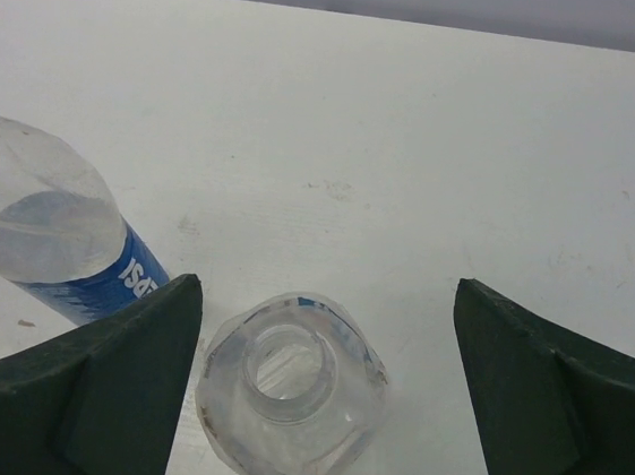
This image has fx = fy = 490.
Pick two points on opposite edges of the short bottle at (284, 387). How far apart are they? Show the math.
Physical size: about 6.4 cm
Edges: (236, 317), (341, 469)
Apparent size = sqrt((341 - 236)^2 + (469 - 317)^2) = 185 px
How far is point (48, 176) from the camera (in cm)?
17.5
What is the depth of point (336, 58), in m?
0.46
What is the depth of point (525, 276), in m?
0.36
